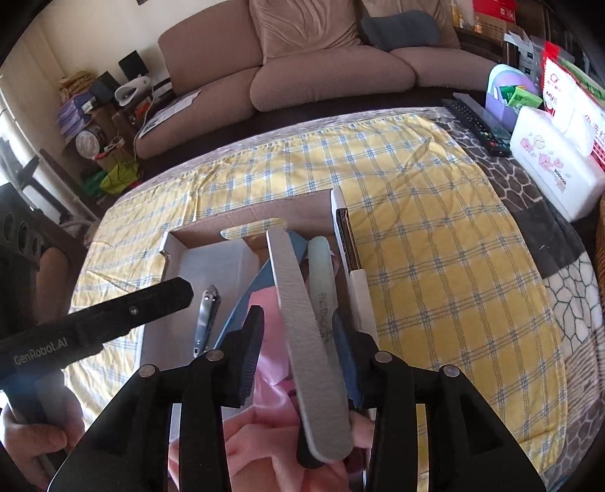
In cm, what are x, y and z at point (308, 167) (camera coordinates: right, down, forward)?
(1.6, -11.5, 30.5)

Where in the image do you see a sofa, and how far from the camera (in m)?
[321, 64], 0.671 m

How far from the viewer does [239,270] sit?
0.190 meters

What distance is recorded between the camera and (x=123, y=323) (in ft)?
0.303

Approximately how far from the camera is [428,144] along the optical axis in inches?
10.79

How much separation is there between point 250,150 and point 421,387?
40.6cm

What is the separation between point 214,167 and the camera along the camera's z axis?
37.3cm

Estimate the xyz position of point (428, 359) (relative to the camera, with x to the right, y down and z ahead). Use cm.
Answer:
(10.6, 8.7, 15.1)

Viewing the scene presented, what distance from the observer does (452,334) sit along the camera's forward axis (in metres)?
0.155

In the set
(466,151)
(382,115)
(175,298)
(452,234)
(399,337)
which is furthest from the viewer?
(382,115)

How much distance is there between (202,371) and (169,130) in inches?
40.03

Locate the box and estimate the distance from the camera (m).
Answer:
[295,206], 0.204 m

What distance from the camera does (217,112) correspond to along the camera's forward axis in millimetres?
748

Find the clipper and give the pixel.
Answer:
[206,318]

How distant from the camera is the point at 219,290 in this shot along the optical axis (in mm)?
183

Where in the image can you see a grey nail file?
(306,341)

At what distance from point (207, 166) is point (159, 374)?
0.391 metres

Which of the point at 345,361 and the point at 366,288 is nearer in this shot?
the point at 345,361

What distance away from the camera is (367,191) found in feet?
0.839

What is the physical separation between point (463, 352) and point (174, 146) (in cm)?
110.4

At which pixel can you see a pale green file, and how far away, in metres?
(321,273), 0.194 metres

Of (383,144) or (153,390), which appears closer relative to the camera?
(153,390)

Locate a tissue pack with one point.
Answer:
[552, 167]
